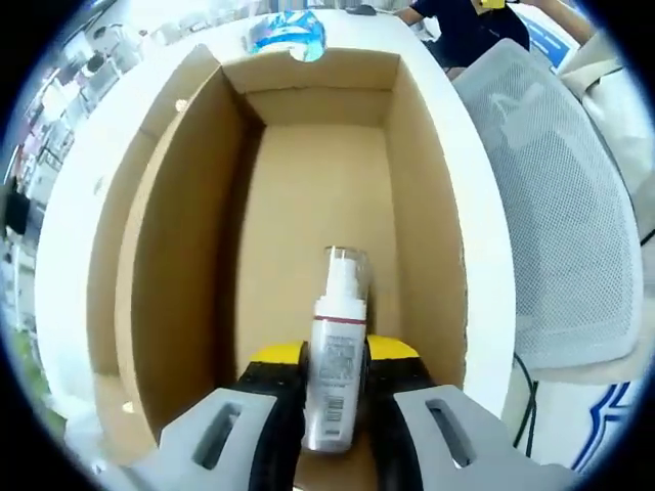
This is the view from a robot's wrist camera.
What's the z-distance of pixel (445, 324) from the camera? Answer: It's roughly 8.8 centimeters from the lens.
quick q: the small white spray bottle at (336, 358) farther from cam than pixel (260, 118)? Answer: no
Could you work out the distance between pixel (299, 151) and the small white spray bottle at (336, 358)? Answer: My estimate is 17.8 centimeters.
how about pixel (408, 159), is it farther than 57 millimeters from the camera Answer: yes
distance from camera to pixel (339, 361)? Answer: Pixel (339, 361) sits about 9.3 centimeters away.
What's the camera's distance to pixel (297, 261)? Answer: Around 16.4 centimeters.
